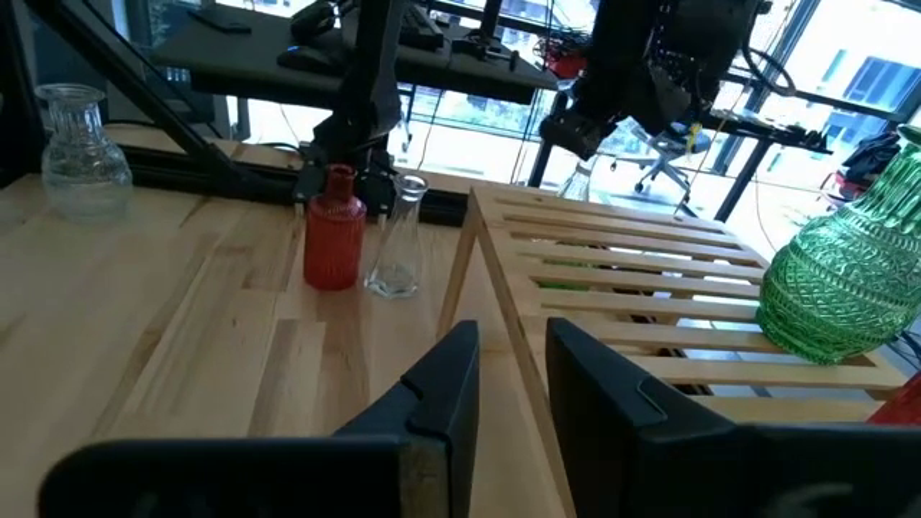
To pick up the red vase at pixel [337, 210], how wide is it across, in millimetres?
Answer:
55 millimetres
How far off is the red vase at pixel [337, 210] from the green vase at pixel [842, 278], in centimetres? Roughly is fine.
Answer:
40 centimetres
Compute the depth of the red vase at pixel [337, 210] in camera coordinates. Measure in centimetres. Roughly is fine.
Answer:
46 centimetres
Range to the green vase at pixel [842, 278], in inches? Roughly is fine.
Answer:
10 inches
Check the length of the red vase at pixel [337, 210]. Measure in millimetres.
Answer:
129 millimetres
